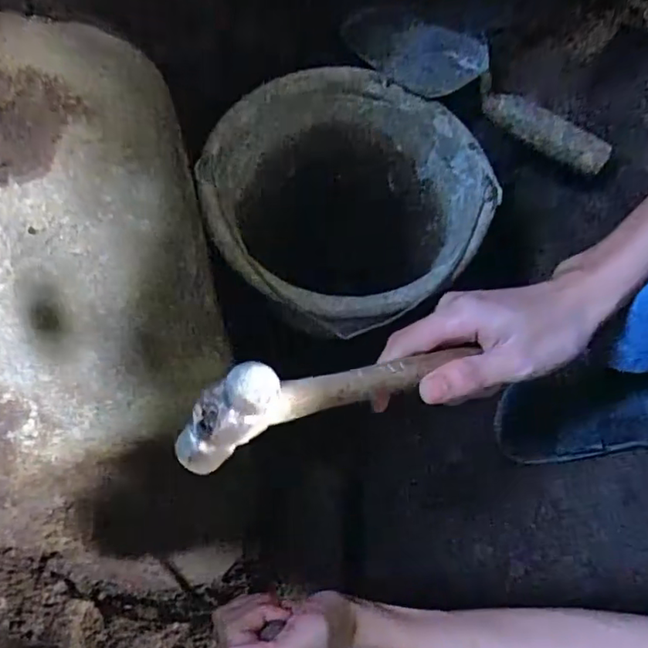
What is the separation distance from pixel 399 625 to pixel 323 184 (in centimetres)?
47.3

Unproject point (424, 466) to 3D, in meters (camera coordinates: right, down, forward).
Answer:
(0.108, 0.154, 0.614)

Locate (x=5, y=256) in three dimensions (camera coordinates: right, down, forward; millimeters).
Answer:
(-201, -41, 375)

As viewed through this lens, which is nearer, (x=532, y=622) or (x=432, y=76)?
(x=532, y=622)

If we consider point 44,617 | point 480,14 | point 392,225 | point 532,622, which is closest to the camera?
point 532,622

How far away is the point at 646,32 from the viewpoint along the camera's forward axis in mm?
553

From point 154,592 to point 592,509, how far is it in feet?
1.44

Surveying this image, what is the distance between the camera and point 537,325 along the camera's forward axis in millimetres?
347

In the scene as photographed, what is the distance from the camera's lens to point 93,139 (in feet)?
1.23

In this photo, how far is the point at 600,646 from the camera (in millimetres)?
336

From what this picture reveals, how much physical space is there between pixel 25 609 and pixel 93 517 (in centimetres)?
8.4

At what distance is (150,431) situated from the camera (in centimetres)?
45.6

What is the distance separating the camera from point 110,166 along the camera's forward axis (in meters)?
0.38

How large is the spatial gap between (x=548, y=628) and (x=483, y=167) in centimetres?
37.4

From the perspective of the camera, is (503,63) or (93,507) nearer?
(93,507)

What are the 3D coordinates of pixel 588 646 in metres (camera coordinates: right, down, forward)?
(0.163, 0.198, 0.337)

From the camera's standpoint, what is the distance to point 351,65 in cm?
57.3

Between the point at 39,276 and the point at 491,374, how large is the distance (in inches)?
11.41

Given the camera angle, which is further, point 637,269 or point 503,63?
point 503,63

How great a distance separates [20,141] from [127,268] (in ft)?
0.31

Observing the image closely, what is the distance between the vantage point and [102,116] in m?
0.38

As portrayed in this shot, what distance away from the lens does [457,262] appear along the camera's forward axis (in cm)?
49.7

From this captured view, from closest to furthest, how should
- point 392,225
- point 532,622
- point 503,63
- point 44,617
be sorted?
point 532,622
point 44,617
point 503,63
point 392,225
